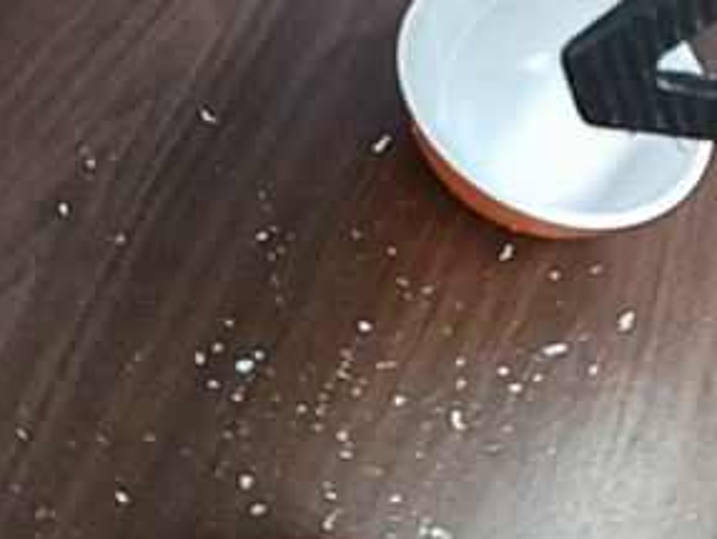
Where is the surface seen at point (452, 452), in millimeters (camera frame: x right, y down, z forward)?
(32, 62, 283)

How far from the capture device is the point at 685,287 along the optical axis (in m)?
0.32

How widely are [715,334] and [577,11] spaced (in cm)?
13.8

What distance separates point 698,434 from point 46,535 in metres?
0.24

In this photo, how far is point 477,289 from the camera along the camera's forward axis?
0.31 metres

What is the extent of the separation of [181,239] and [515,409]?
134 millimetres

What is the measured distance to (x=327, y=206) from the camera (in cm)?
31.4

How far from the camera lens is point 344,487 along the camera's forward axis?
27.4cm

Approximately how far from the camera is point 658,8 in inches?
4.71

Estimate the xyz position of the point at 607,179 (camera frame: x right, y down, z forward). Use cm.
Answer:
(9.6, -3.5, 31.4)

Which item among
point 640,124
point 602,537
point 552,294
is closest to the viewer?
point 640,124

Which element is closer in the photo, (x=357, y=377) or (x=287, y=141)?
(x=357, y=377)

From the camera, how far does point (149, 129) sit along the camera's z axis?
31.8 centimetres

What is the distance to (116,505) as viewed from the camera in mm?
261

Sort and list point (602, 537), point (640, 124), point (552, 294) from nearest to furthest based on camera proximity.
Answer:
point (640, 124), point (602, 537), point (552, 294)

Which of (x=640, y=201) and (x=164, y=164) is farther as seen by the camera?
(x=164, y=164)

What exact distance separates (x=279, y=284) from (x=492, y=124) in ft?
0.34

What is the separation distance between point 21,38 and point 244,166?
11.6 cm

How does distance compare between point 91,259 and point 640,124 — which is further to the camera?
point 91,259

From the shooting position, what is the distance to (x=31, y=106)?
317 mm

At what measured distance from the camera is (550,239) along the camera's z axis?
12.64 inches

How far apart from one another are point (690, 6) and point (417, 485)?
0.20 meters

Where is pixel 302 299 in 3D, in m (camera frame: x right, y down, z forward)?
(-0.020, 0.011, 0.298)
